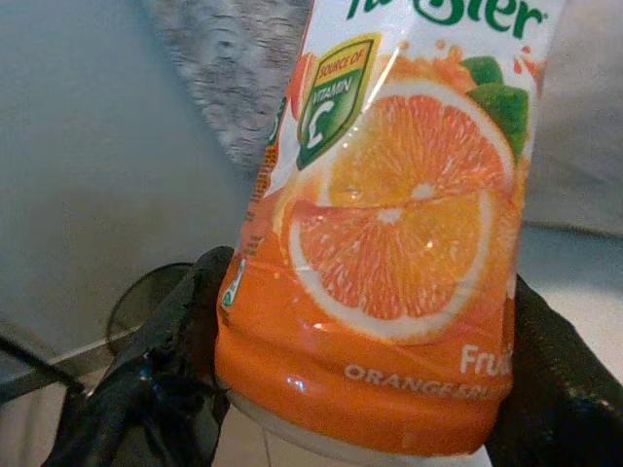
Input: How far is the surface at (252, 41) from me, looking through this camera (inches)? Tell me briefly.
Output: About 18.9 inches from the camera.
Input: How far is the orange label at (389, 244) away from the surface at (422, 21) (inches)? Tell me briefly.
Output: roughly 1.4 inches
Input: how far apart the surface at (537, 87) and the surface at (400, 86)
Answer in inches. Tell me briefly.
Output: Around 1.0 inches, point to point.
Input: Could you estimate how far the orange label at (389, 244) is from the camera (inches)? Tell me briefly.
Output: Close to 2.3 inches.
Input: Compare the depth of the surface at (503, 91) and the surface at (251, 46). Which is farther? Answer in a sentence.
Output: The surface at (251, 46) is the farther one.
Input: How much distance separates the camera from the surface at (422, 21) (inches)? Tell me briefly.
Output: Estimated at 2.4 inches.
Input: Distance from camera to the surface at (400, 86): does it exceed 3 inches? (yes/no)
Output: No
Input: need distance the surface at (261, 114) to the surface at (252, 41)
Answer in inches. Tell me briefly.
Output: Straight line: 3.4 inches.
